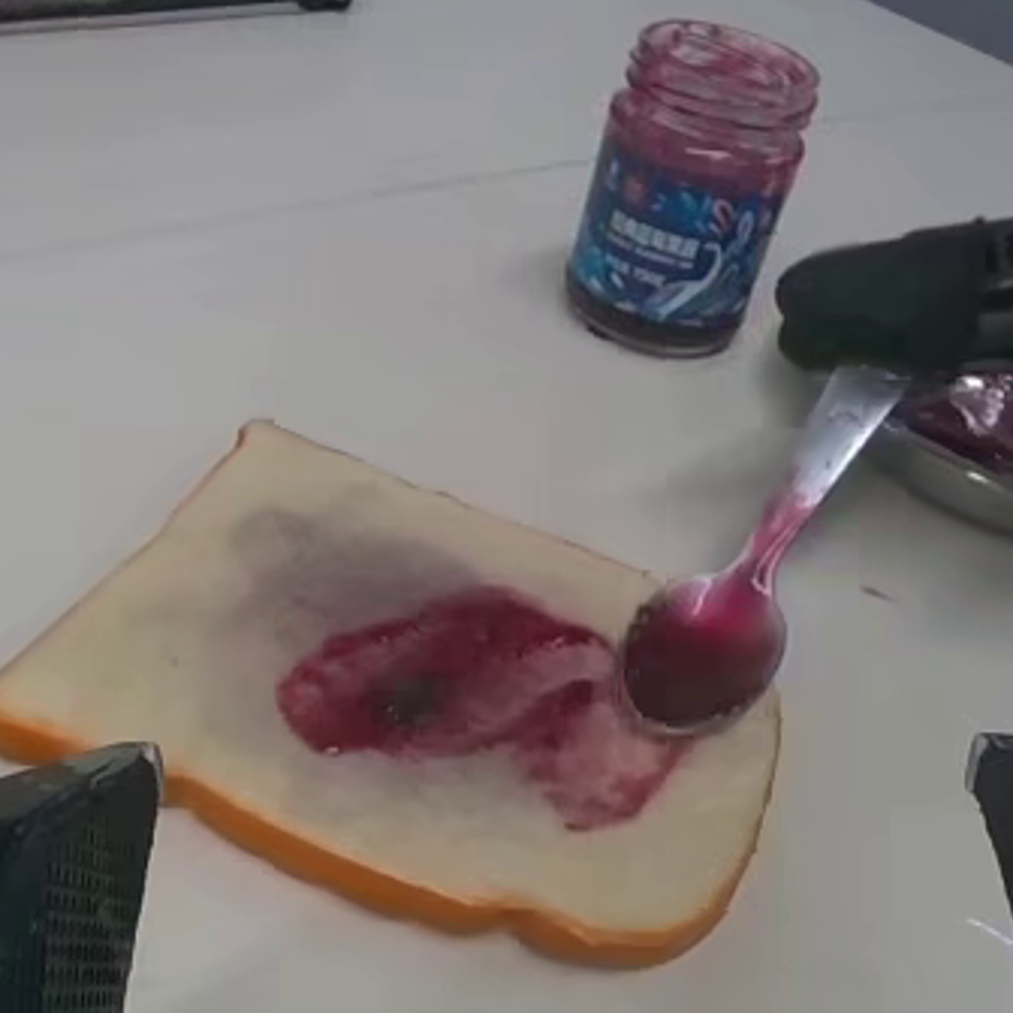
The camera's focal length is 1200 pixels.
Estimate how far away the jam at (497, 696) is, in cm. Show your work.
Physical span ≈ 7.1 cm
Opposite edges: (322, 643), (685, 753)
Apparent span = √((685 - 322)² + (753 - 643)²) = 379 px
Distance = focal length · physical span / apparent span = 1200 · 7.1 / 379 = 22.5 cm
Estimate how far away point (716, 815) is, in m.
0.21
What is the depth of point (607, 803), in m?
0.21
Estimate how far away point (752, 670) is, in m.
0.23
